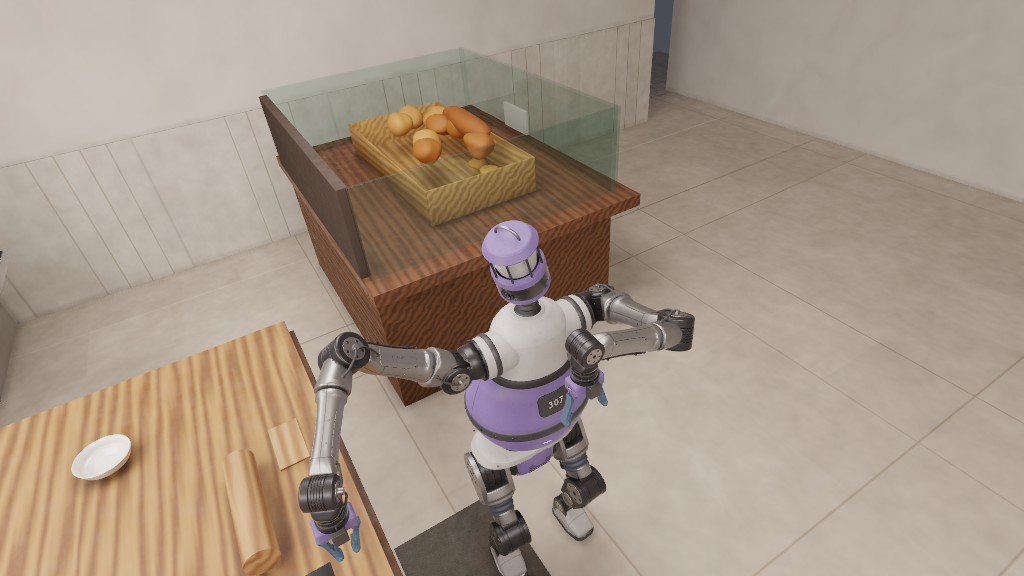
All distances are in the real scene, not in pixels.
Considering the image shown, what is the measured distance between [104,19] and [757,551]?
179.56 inches

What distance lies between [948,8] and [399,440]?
5.028 metres

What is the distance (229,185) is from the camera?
164.89 inches

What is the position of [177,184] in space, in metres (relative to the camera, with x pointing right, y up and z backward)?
(-2.420, 0.749, -4.002)

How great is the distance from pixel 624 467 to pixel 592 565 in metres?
0.500

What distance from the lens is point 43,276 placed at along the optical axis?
3844mm

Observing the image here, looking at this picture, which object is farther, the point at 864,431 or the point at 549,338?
the point at 864,431

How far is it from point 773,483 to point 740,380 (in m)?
0.634

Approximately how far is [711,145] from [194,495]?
5246mm

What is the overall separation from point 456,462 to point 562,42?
156.93 inches

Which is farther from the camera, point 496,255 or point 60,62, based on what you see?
point 60,62

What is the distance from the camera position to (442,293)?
2.767 metres

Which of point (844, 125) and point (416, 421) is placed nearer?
point (416, 421)

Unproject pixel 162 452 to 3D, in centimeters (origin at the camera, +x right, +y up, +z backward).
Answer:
(-110.3, -51.9, -174.6)

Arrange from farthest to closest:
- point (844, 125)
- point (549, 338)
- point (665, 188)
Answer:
point (844, 125), point (665, 188), point (549, 338)

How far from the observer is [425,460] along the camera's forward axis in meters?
2.730

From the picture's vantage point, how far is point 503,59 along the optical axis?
4.862 m

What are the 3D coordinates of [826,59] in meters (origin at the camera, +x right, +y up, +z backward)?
(2.900, 2.107, -5.101)

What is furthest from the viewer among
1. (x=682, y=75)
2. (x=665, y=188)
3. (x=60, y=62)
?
(x=682, y=75)

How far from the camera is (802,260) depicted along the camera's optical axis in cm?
383.7

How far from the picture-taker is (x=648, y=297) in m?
3.631

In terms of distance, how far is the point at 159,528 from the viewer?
153.3 centimetres

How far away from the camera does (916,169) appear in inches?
188.11
